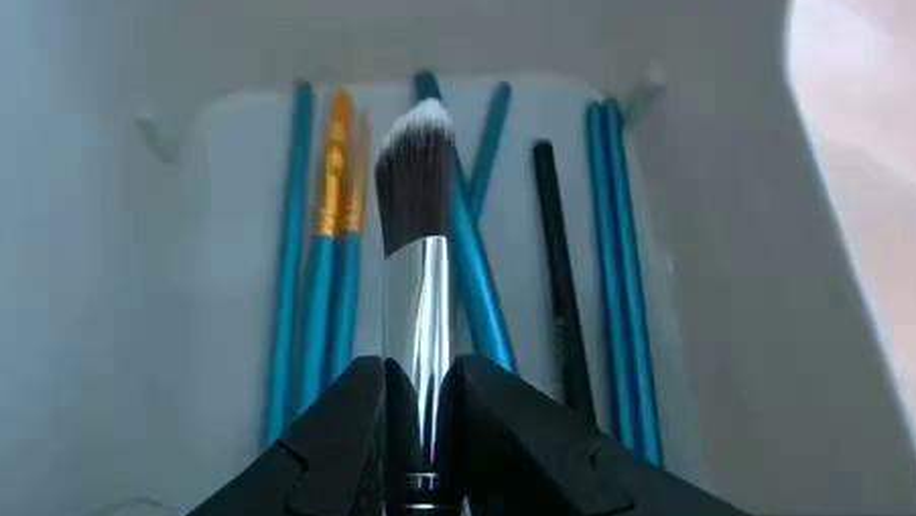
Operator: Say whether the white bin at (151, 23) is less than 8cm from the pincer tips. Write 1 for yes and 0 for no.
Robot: 0
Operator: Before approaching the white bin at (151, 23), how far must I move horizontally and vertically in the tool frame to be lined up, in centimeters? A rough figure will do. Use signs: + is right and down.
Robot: (-6, -6)
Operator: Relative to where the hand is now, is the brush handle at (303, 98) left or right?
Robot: left
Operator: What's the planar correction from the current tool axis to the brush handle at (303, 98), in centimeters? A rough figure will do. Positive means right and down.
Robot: (-3, -4)
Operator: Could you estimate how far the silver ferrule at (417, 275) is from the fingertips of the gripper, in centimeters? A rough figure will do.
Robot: 2
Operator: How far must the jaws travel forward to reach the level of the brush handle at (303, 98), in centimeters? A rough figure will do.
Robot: 9
